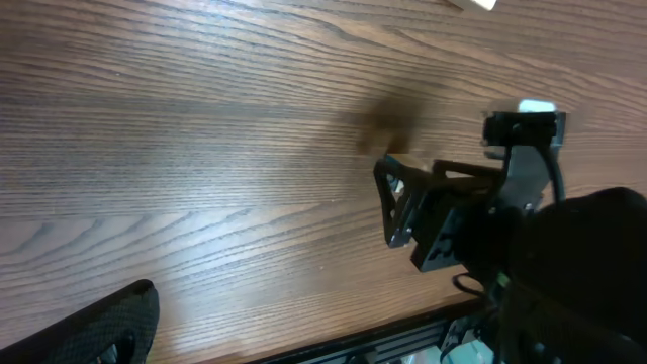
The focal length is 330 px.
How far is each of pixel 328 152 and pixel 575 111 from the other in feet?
1.20

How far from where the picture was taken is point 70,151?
0.21m

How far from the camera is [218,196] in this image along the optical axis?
272 mm

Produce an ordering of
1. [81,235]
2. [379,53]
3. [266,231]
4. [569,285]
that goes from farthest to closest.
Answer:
1. [266,231]
2. [379,53]
3. [81,235]
4. [569,285]

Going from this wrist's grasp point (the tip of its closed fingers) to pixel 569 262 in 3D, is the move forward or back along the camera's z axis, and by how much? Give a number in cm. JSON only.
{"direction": "forward", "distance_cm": 3.2}

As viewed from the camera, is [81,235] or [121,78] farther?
[81,235]

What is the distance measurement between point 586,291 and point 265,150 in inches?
8.70

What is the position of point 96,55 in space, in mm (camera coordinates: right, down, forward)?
(-138, -78, 197)

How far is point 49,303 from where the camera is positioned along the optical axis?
0.25 meters

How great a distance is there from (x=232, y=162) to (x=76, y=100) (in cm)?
10.7

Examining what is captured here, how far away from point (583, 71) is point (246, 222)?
443 mm

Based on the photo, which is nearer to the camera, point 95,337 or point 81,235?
point 95,337

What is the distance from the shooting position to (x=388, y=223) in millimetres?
265

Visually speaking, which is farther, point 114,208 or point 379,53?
point 379,53

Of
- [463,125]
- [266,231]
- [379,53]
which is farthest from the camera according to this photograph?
[463,125]

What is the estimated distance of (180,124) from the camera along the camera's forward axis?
23.5cm

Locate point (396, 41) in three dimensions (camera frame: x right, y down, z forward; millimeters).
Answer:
(62, -120, 279)

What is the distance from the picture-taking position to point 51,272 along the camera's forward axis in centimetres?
24.1

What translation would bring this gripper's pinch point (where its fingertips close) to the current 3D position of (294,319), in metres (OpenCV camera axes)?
(-0.034, 0.124, 0.283)

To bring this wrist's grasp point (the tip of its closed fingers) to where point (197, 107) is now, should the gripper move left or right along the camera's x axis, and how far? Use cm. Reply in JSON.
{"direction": "left", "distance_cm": 9.0}

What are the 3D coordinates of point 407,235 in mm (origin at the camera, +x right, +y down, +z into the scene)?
(63, 39, 248)

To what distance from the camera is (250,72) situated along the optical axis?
0.24m

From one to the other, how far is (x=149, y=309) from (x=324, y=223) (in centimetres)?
24.9

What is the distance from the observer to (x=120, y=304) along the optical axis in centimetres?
7.7

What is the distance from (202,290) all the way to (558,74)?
46.2cm

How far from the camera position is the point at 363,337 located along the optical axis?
0.45 meters

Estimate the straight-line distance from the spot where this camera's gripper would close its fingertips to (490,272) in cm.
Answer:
16.0
